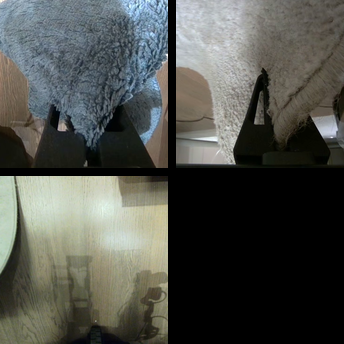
The distance between the camera and the point at (166,161) comes out to 0.601 m.
In this image, the depth of the point at (33,146) is roughly 0.591 m.
The depth of the point at (11,123) is 0.550 m.
From the viewpoint of this photo, the point at (14,101) is 0.520 m away.
